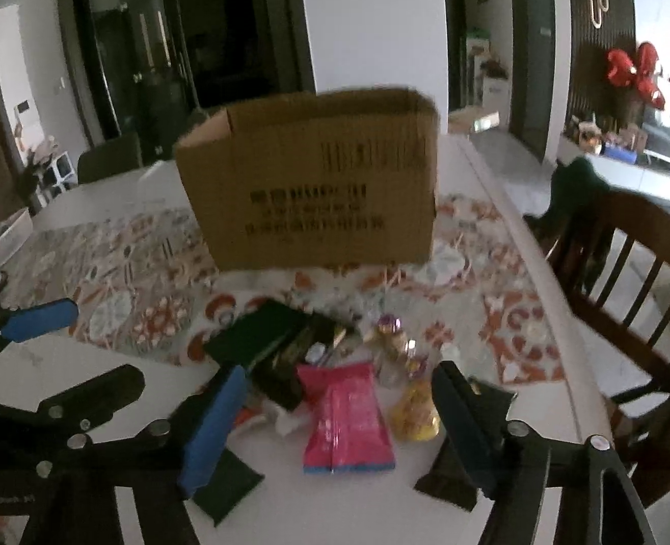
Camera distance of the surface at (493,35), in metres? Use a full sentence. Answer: Measured from the camera, the surface at (493,35) is 2.588 m away.
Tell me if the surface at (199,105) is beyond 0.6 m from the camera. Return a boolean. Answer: True
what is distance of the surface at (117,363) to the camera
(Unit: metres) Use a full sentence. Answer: The surface at (117,363) has a depth from the camera of 0.254 m.
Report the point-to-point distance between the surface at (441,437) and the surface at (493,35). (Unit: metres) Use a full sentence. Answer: A string stretched from the surface at (441,437) to the surface at (493,35) would measure 4.212 m.
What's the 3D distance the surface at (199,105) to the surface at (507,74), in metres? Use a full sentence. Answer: The actual distance between the surface at (199,105) and the surface at (507,74) is close to 3.091 m.
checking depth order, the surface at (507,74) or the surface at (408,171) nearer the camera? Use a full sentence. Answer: When the surface at (507,74) and the surface at (408,171) are compared by distance to the camera, the closer is the surface at (408,171).
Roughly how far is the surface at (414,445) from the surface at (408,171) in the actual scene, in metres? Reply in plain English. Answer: Straight-line distance, the surface at (414,445) to the surface at (408,171): 0.206 m.
